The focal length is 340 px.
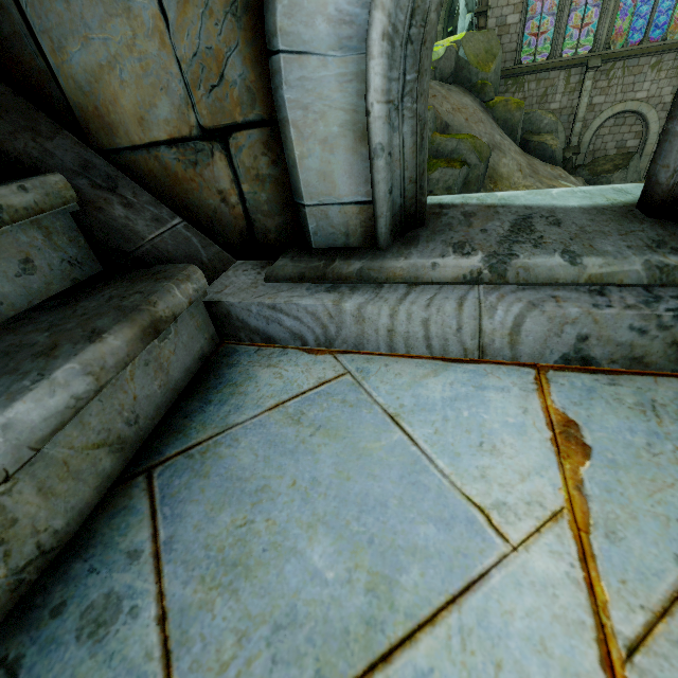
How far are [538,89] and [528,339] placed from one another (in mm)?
28017

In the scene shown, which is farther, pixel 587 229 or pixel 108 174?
pixel 108 174

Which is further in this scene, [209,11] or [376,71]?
[209,11]

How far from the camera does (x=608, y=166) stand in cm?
2014

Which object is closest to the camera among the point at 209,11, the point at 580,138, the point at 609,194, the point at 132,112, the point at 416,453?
the point at 416,453

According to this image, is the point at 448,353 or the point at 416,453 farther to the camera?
the point at 448,353

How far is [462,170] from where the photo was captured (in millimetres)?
16047

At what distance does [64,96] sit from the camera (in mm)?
1079

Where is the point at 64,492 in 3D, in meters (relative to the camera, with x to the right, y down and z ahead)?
(-0.50, 0.28, 0.61)

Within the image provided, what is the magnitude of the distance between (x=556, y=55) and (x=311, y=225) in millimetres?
28098

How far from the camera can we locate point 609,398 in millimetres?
709

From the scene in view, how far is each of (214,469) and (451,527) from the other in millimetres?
468

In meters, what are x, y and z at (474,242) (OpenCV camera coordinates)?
(0.39, -0.28, 0.98)

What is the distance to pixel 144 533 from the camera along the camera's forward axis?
615 millimetres

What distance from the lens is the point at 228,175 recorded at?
109 cm

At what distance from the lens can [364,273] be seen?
936 millimetres

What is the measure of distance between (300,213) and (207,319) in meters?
0.44

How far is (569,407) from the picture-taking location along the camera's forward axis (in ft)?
2.32

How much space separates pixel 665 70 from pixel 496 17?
9.92 meters

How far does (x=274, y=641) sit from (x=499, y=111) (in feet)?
79.4

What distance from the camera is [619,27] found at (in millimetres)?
39375

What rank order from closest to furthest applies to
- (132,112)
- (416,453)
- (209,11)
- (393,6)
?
(416,453), (393,6), (209,11), (132,112)

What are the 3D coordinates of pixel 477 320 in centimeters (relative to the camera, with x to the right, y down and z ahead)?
(32, -4, 79)
